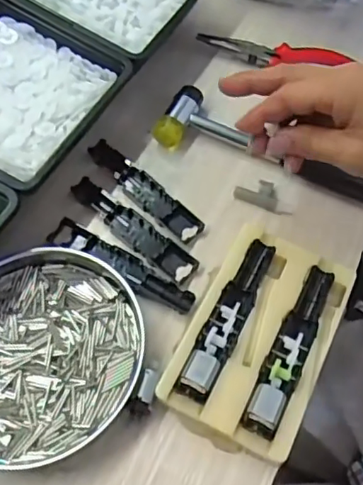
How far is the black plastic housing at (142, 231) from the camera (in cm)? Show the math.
Edges: (75, 184), (191, 276)
True size ≈ 11.3 cm
Size in the image = √((191 − 75)² + (276 − 184)²) = 148 px
Focal length ≈ 560 px
Distance from the camera = focal length × true size / size in the image = 560 × 11.3 / 148 = 42.8 cm
